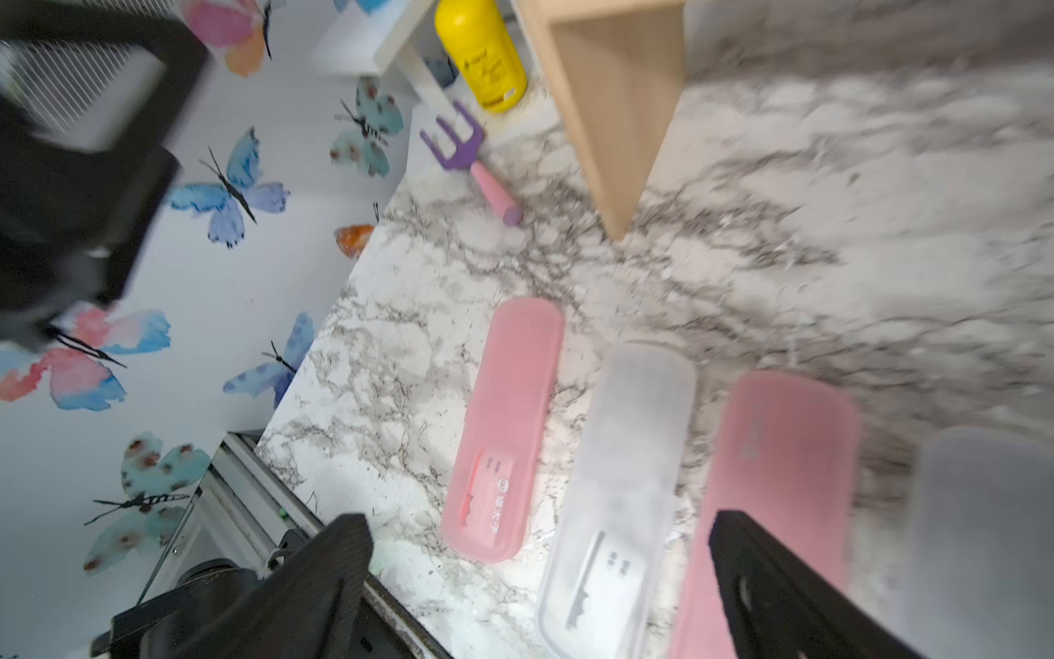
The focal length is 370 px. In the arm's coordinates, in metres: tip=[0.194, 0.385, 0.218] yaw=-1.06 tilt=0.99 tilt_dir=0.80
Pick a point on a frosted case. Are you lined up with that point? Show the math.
Frosted case: at (616, 515)
Going straight down, the gripper lands at: (647, 530)
Error right in the picture ≈ -0.022 m
Error up in the picture ≈ 0.009 m
Picture right, in the arm's axes = (cos(yaw), sin(yaw)) = (cos(-1.06), sin(-1.06)) = (0.489, -0.872)
Picture up, in the arm's axes = (-sin(yaw), cos(yaw)) = (0.872, 0.489)
Move = error right * picture right + error up * picture up = -0.022 * (0.489, -0.872) + 0.009 * (0.872, 0.489) = (-0.003, 0.024) m
Target = tip + move = (0.194, 0.385) + (-0.003, 0.024) = (0.191, 0.409) m
Length of the move = sqrt((-0.003)^2 + 0.024^2) = 0.024 m
Lined up (within 0.02 m)? 0.024 >= 0.02, so no
